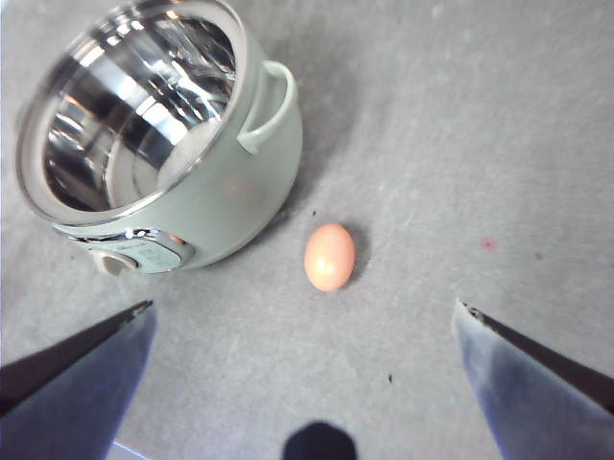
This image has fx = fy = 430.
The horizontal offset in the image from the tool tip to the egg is 1.3 centimeters right.
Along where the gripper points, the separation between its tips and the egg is 22.0 centimeters.
